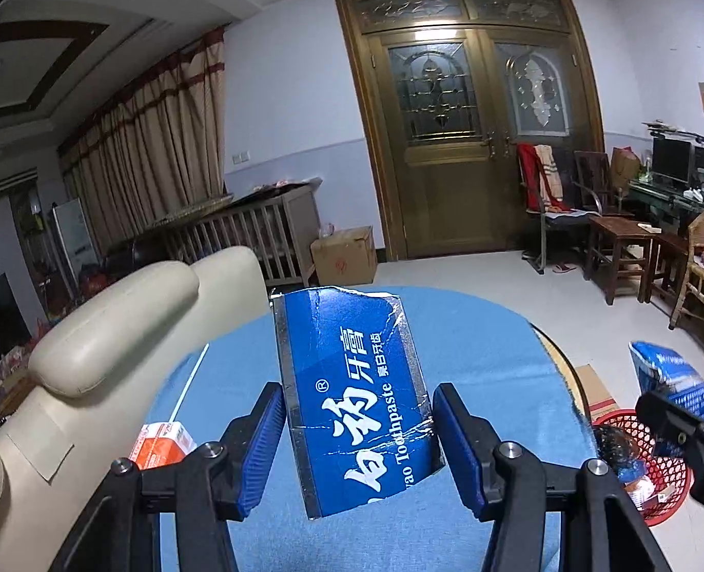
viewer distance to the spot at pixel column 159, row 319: 2 ft.
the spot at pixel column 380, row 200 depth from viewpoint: 9 ft.
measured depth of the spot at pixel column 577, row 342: 4 ft.
